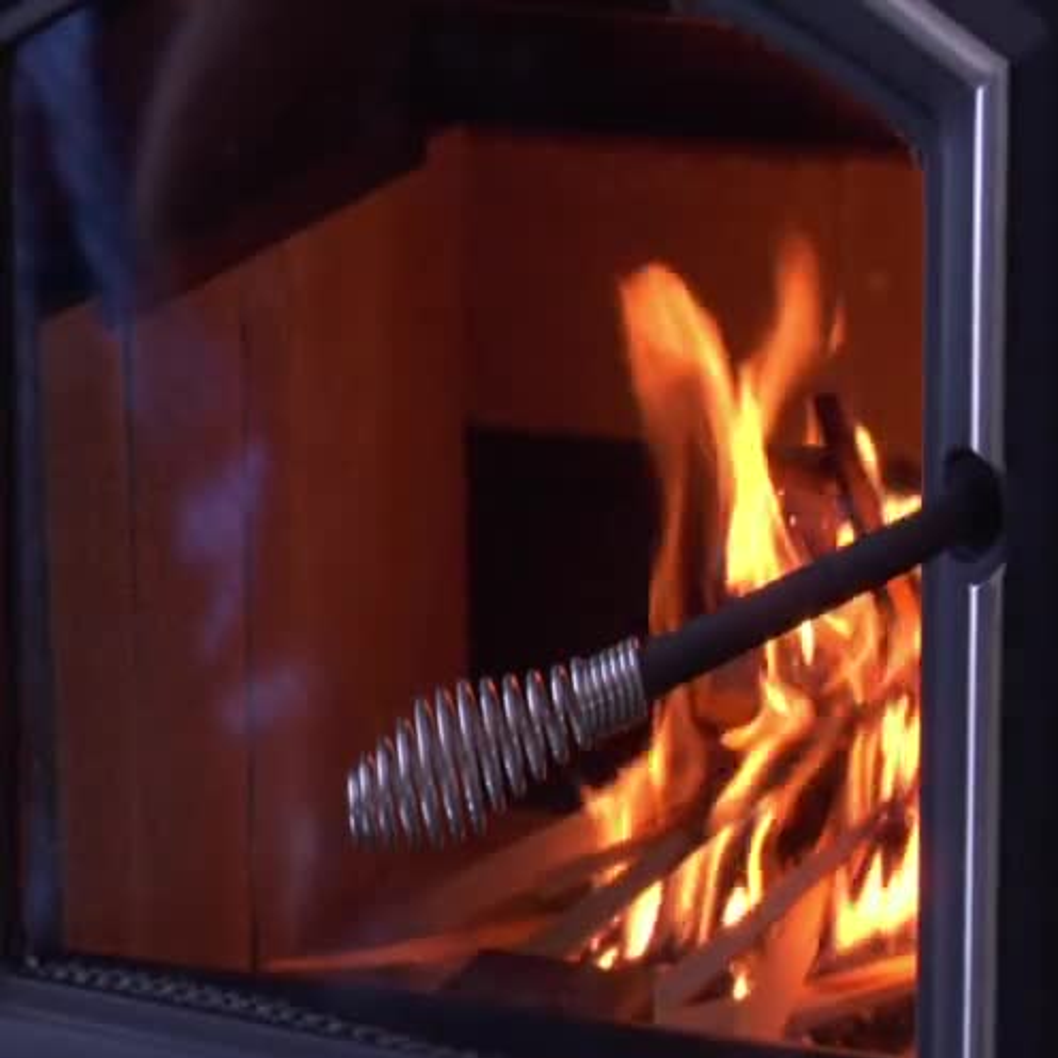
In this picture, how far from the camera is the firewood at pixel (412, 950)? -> 1.54 m
